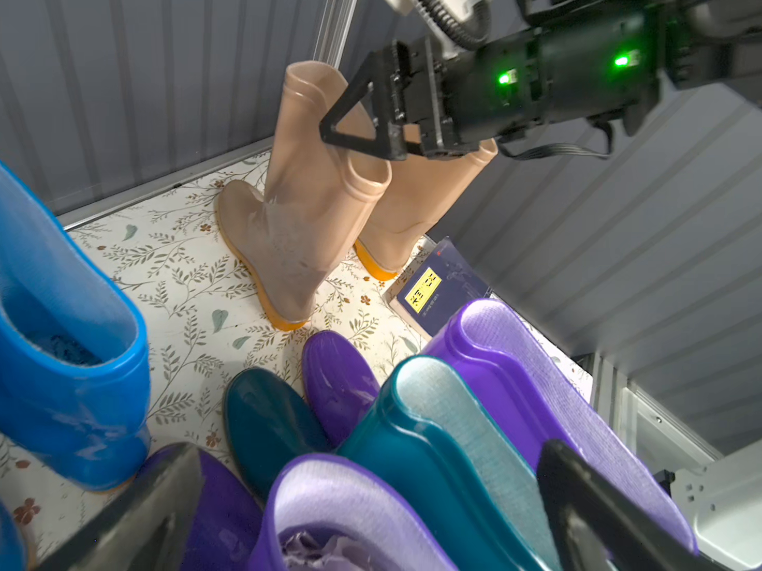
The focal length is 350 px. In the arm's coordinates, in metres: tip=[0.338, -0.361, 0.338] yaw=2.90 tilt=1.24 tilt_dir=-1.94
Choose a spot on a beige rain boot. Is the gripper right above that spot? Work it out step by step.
Beige rain boot: at (289, 229)
Spot straight below the gripper: (320, 496)
Gap right in the picture ≈ -0.028 m
Gap up in the picture ≈ 0.244 m
Picture right, in the arm's axes = (cos(yaw), sin(yaw)) = (cos(2.90), sin(2.90)) = (-0.971, 0.239)
Picture up, in the arm's axes = (-sin(yaw), cos(yaw)) = (-0.239, -0.971)
Move = gap right × picture right + gap up × picture up = -0.028 × (-0.971, 0.239) + 0.244 × (-0.239, -0.971) = (-0.031, -0.244) m
Target = tip + move = (0.338, -0.361) + (-0.031, -0.244) = (0.307, -0.605) m
Length of the move = √((-0.031)² + (-0.244)²) = 0.246 m
Lined up (within 0.02 m)? 0.246 ≥ 0.02, so no
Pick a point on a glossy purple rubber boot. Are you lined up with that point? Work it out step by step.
Glossy purple rubber boot: at (340, 382)
Spot straight below the gripper: (320, 496)
Gap right in the picture ≈ 0.065 m
Gap up in the picture ≈ 0.146 m
Picture right, in the arm's axes = (cos(yaw), sin(yaw)) = (cos(2.90), sin(2.90)) = (-0.971, 0.239)
Picture up, in the arm's axes = (-sin(yaw), cos(yaw)) = (-0.239, -0.971)
Move = gap right × picture right + gap up × picture up = 0.065 × (-0.971, 0.239) + 0.146 × (-0.239, -0.971) = (-0.098, -0.126) m
Target = tip + move = (0.338, -0.361) + (-0.098, -0.126) = (0.240, -0.487) m
Length of the move = √((-0.098)² + (-0.126)²) = 0.160 m
Lined up (within 0.02 m)? 0.160 ≥ 0.02, so no
